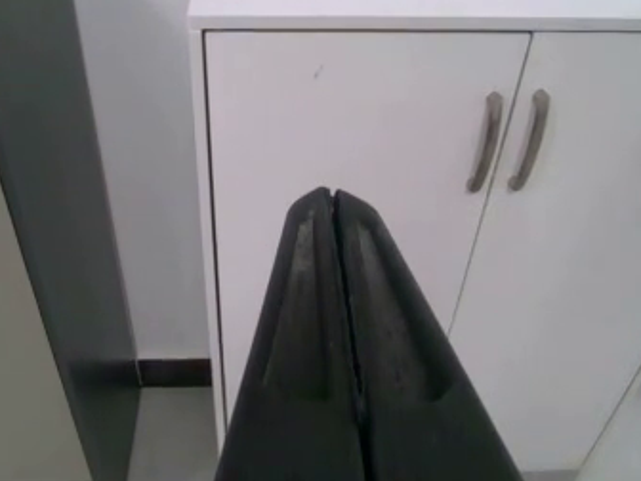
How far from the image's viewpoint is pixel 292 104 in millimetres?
482

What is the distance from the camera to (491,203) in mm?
560

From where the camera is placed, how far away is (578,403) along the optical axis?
75.6cm

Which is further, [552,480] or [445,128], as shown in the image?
[552,480]

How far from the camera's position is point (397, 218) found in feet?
1.84

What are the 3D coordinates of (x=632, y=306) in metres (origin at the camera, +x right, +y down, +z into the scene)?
(0.308, 0.065, 0.655)

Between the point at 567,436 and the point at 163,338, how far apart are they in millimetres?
600

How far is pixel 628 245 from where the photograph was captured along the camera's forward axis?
1.980 feet

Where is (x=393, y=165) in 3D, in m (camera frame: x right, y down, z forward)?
(0.058, -0.062, 0.526)

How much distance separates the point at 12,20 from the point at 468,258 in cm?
44.1

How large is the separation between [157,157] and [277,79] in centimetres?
37.9

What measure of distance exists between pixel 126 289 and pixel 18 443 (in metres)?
0.27

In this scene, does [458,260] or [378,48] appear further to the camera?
[458,260]

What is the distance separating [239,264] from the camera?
0.58 metres

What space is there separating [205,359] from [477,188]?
639 millimetres

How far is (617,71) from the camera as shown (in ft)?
1.61

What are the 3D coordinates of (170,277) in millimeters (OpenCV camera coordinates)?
(-224, 55, 933)

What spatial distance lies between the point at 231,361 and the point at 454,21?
39.4 cm

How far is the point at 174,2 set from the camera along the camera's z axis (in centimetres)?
68.5

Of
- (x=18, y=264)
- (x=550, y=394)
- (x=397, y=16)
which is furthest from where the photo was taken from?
(x=550, y=394)

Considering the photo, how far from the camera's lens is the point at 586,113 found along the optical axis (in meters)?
0.51

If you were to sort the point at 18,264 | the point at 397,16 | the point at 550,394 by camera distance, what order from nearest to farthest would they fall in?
the point at 397,16 → the point at 18,264 → the point at 550,394
